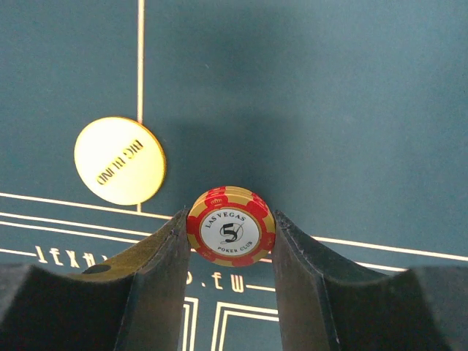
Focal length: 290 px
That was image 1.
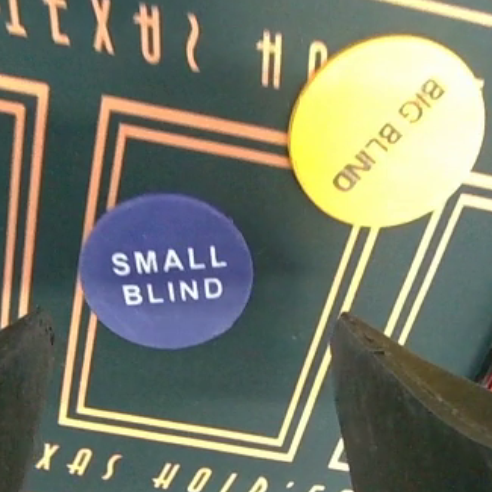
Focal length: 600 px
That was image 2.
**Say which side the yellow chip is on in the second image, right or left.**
right

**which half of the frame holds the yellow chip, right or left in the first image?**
left

